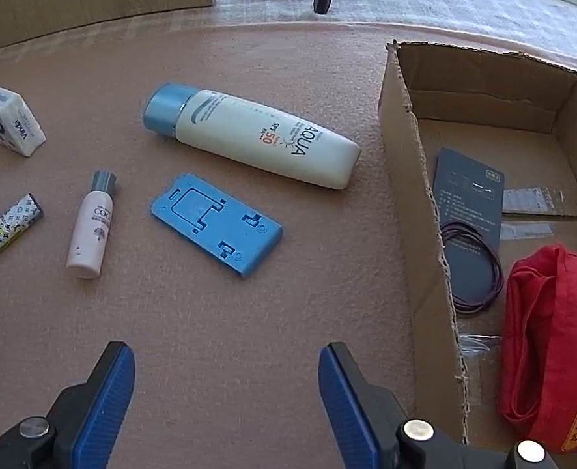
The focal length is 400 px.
In this picture, how far from the camera is pixel (273,339)? (in millimeters) 202
Is pixel (422,219) more distant from the camera than 300 mm? True or false? False.
depth of pixel (481,2)
(in millimeters) 391
For the log: distance between pixel (550,151) and pixel (481,2)? (in millimeters) 255
